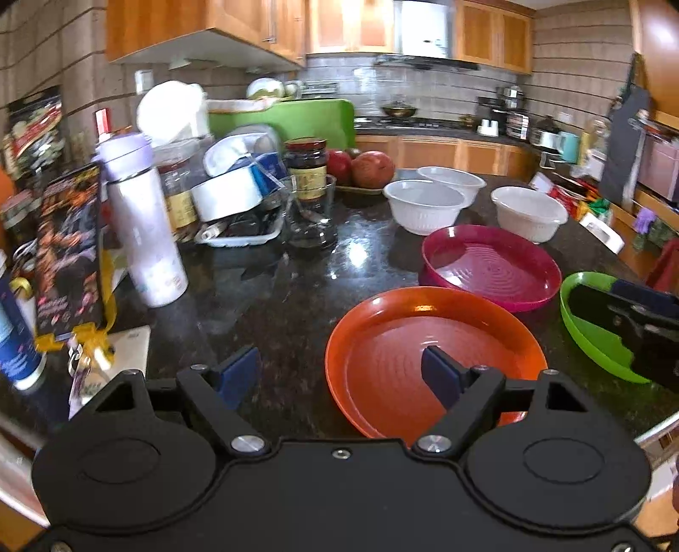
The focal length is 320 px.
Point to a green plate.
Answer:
(590, 331)

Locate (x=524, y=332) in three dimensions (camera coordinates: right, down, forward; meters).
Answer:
(0.164, 0.049, 0.250)

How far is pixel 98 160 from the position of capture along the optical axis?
22.5 cm

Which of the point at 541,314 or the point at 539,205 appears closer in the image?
the point at 541,314

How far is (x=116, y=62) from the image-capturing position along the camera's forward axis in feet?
1.849

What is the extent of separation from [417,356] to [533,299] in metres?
0.175

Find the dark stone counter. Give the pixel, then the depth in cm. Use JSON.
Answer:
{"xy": [276, 306], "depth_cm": 32.7}

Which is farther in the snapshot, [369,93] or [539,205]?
[369,93]

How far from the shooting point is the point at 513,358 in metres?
0.249

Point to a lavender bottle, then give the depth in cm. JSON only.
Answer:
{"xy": [144, 229], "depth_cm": 28.3}

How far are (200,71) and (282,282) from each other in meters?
1.351

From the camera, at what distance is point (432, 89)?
2646 millimetres

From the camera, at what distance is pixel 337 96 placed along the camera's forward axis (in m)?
2.712

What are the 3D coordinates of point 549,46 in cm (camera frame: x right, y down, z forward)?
(183.4, -204.9, 177.0)

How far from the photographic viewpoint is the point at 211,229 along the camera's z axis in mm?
414

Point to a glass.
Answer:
(312, 221)

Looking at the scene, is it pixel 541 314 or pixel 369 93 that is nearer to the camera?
pixel 541 314

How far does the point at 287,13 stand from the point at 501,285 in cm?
192.6

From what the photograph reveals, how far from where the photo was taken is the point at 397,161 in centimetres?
254.3

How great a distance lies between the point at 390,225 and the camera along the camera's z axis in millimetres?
484

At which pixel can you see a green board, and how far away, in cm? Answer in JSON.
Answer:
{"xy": [293, 123], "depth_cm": 67.9}

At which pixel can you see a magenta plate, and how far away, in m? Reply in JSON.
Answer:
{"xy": [492, 266], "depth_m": 0.381}

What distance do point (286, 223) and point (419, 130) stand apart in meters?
2.383
